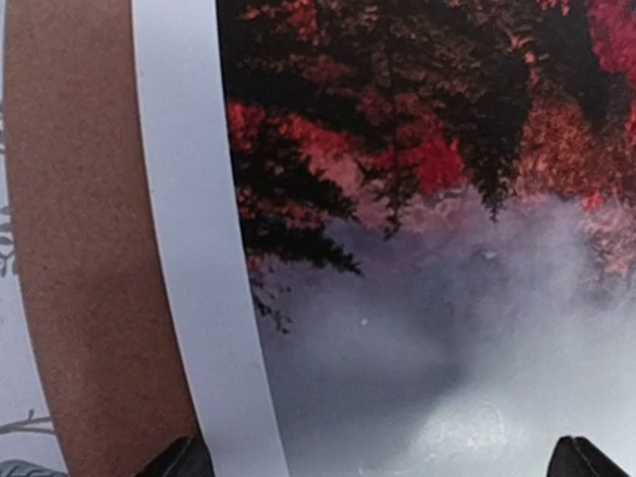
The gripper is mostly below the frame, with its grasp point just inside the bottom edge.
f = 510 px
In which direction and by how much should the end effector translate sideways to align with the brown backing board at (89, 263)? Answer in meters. 0.056 to the left
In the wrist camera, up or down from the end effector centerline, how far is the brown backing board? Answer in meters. 0.041 up
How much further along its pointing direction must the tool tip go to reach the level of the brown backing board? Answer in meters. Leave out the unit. 0.011
